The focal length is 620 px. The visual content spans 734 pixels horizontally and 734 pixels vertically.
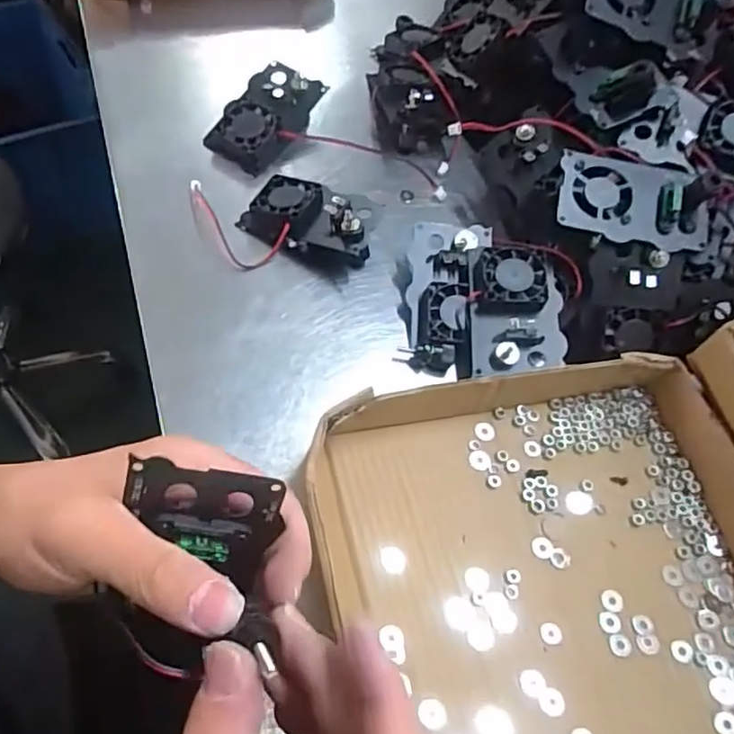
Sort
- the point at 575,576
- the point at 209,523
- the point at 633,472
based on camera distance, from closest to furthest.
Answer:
the point at 209,523, the point at 575,576, the point at 633,472

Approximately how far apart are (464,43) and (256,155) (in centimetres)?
18.1

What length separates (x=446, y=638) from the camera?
1.010ft

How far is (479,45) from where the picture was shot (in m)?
0.50

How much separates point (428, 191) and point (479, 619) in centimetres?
31.0

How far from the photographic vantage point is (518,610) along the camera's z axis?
0.33m

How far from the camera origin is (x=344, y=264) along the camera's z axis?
1.421ft

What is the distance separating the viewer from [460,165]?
0.51 m

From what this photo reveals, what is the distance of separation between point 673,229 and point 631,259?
2.9 cm

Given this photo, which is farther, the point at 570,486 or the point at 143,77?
the point at 143,77

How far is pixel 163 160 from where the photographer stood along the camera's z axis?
1.534 ft

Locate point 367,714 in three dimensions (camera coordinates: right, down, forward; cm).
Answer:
(0.0, 9.6, 16.2)

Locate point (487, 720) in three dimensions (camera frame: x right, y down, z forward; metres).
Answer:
(0.058, 0.172, 0.293)

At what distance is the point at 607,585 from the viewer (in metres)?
0.35

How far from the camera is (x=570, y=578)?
34.3 centimetres

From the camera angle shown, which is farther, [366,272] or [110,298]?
[110,298]

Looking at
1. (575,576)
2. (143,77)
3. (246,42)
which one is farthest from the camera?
(246,42)

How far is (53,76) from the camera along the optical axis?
1.27 meters

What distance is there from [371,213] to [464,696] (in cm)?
30.5

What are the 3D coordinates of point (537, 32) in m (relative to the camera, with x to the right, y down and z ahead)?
(0.115, -0.228, 0.474)

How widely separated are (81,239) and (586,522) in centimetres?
114.1

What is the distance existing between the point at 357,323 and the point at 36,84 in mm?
1243

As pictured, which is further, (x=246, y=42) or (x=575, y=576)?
(x=246, y=42)
